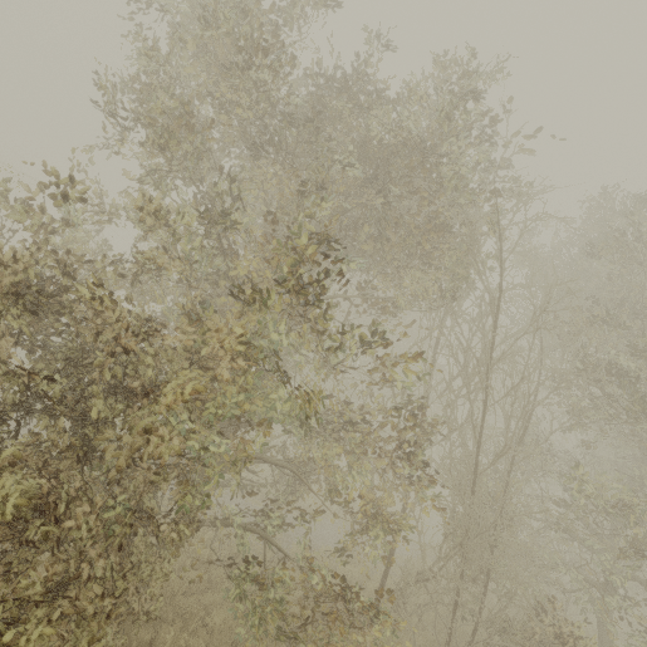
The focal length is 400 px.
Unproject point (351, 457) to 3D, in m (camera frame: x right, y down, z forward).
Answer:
(0.52, 2.50, 7.69)

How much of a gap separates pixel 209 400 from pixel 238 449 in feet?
2.37

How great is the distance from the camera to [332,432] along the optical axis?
26.1ft

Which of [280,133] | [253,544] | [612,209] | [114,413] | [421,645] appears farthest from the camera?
[612,209]

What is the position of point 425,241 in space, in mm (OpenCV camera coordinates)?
(1937, -1577, 7615)

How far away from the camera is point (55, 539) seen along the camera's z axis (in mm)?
4854

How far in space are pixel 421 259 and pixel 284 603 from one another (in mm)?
6815

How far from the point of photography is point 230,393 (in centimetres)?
452

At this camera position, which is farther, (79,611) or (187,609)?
(187,609)

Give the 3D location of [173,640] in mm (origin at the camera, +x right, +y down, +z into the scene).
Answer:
(-2540, 5346, 7058)

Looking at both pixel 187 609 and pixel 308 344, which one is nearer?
pixel 308 344

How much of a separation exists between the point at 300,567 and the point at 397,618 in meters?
1.97

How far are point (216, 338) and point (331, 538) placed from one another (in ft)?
47.9

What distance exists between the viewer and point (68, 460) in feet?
16.4

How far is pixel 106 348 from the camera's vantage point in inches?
153

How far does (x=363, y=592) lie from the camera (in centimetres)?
1282

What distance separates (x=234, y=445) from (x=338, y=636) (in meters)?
3.85

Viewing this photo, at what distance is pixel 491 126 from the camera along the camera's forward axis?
7.74 meters

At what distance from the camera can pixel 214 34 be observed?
239 inches

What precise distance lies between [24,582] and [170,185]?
5.35 metres

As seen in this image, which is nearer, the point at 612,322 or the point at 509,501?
the point at 612,322

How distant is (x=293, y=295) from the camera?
414 centimetres

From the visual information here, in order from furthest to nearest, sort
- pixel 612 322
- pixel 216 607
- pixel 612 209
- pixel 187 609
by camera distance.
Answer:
pixel 612 209, pixel 612 322, pixel 216 607, pixel 187 609
